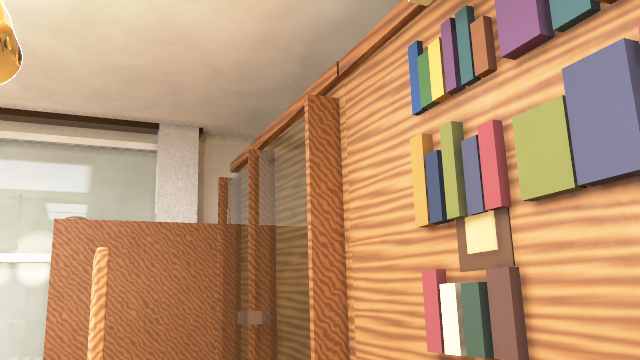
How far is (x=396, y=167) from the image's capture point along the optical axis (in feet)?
6.783

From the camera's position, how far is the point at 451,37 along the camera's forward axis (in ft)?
5.716

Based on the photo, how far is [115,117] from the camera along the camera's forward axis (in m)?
4.088

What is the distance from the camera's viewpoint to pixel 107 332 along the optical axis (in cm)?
357.9

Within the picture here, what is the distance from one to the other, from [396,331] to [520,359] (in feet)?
2.121

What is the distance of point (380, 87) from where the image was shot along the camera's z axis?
2219 millimetres

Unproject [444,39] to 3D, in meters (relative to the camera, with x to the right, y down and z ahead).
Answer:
(0.402, -0.453, 1.776)

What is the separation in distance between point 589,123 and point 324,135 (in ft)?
4.595

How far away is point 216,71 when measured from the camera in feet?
11.015

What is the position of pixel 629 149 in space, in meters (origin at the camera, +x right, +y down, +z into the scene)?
(0.639, -0.063, 1.137)

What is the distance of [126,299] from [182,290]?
370 mm

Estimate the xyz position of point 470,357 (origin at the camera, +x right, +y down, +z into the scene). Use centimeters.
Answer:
(44.2, 52.2, 161.8)

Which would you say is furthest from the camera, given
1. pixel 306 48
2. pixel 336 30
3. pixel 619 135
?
pixel 306 48

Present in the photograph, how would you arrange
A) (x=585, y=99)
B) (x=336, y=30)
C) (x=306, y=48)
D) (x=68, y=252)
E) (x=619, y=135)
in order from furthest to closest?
(x=68, y=252)
(x=306, y=48)
(x=336, y=30)
(x=585, y=99)
(x=619, y=135)

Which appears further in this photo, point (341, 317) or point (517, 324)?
point (341, 317)

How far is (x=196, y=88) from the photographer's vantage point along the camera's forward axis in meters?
3.604

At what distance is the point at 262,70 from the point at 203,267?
1485mm

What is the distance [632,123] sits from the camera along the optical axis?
44.65 inches

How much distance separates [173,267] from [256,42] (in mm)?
1729

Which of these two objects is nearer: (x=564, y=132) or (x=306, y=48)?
(x=564, y=132)

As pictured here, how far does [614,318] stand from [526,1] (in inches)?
31.78

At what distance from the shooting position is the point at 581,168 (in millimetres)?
1243

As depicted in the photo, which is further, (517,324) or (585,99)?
(517,324)
